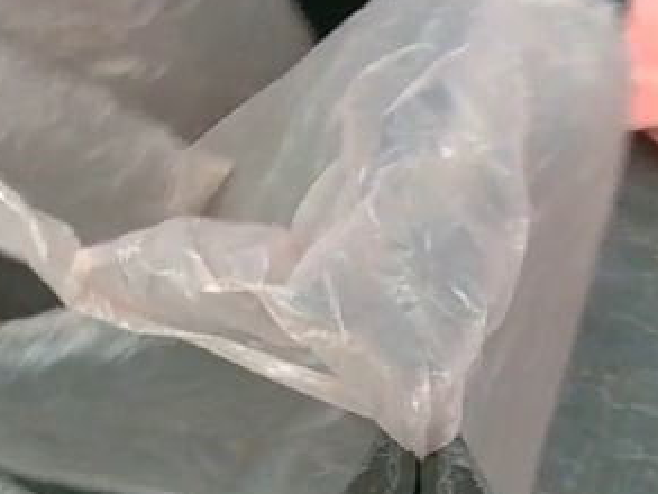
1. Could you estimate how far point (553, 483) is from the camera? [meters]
0.413
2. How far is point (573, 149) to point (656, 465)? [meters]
0.286
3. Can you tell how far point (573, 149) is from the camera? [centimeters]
17.4
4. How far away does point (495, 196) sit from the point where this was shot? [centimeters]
14.9
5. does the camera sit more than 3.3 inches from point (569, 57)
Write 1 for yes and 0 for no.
1
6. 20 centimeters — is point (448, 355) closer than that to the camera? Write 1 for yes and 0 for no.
1
